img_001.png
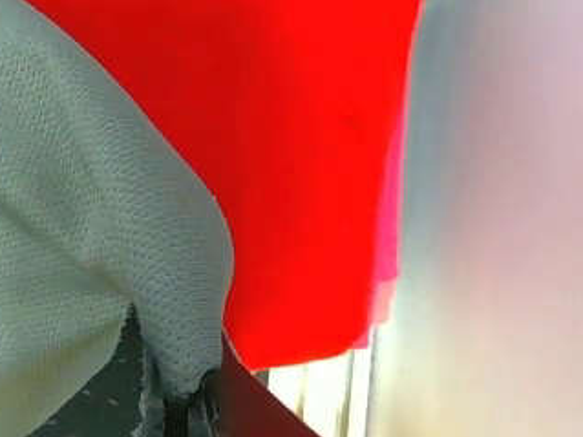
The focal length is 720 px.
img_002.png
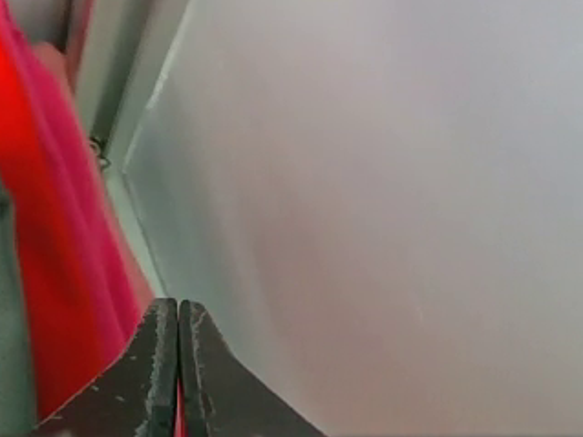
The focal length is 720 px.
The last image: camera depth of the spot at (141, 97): 23 centimetres
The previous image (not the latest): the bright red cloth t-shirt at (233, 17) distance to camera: 28 centimetres
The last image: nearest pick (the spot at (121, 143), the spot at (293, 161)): The spot at (293, 161)
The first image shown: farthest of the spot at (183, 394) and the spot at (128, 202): The spot at (128, 202)
